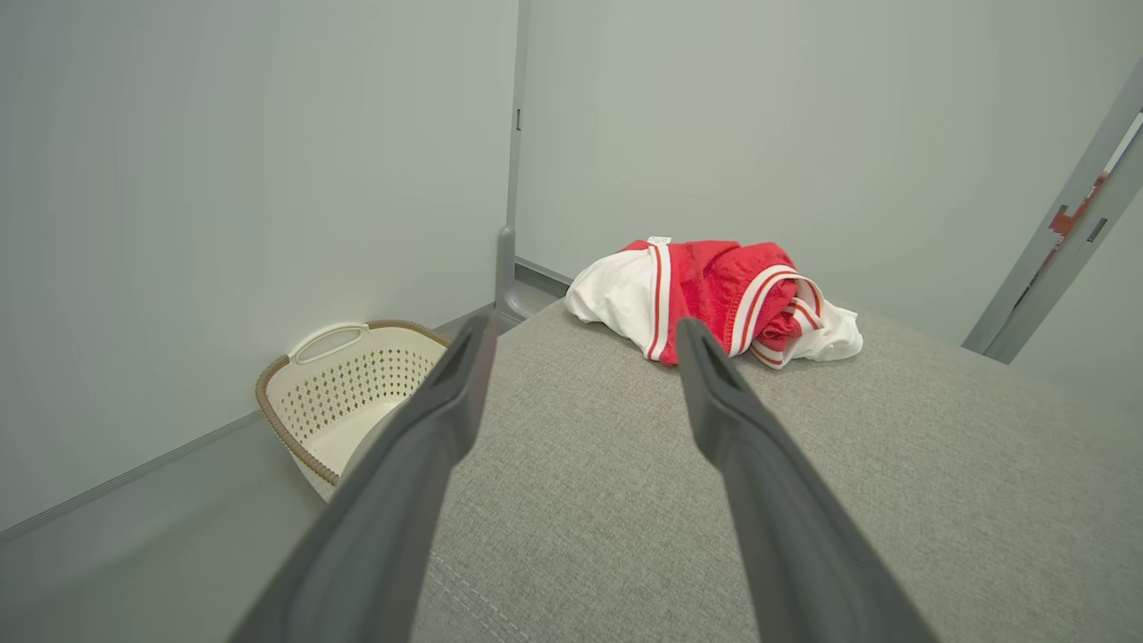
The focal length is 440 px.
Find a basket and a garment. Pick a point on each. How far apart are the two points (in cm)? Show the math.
Basket: pixel (327, 394), depth ≈ 65.4 cm
Garment: pixel (732, 284), depth ≈ 35.5 cm
Difference across the image ≈ 52.1 cm
Depth difference = 65.4 - 35.5 = 29.9 cm
Straight-line distance = √(difference across the image² + depth difference²) = √(52.1² + 29.9²) = 60.1 cm
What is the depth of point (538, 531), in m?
0.232
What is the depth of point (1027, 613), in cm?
20.5
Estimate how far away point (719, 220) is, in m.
0.849
